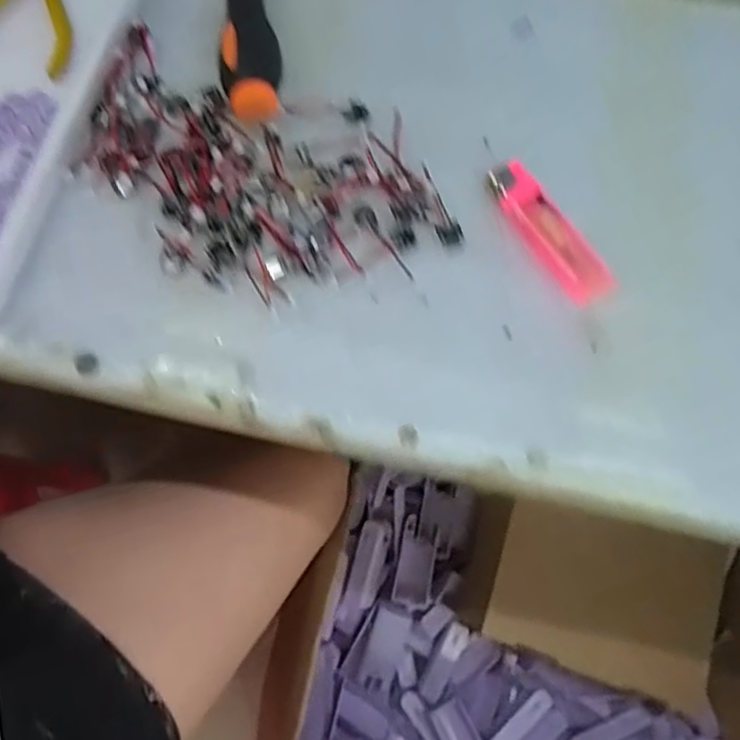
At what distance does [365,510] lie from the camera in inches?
35.63

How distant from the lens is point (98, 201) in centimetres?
32.1

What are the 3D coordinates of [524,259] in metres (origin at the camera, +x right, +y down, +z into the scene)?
(0.074, -0.056, 0.348)

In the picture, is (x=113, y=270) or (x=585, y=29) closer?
(x=113, y=270)

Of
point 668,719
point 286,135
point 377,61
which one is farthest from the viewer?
point 668,719

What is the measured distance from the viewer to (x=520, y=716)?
2.994 feet

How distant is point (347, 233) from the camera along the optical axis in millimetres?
339

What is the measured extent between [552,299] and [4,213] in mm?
269

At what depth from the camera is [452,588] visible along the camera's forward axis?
2.981 ft

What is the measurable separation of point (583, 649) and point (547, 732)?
14.7 cm

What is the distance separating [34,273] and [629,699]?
0.903 metres

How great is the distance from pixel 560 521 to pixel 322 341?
1.950 ft

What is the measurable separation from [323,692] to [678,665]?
396 millimetres

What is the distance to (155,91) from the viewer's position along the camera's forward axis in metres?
0.342

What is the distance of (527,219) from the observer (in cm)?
35.0

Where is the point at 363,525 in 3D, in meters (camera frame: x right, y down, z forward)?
(-0.015, 0.194, 0.898)

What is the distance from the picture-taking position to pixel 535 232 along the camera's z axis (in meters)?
0.349

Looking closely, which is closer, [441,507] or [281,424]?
[281,424]

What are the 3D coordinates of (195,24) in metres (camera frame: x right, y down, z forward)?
(-0.100, -0.198, 0.366)

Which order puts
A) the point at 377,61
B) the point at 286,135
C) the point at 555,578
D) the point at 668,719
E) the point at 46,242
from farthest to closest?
the point at 668,719, the point at 555,578, the point at 377,61, the point at 286,135, the point at 46,242

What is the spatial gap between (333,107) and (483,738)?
31.34 inches

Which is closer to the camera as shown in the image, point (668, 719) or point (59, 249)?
point (59, 249)

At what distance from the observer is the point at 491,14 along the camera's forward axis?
395 millimetres
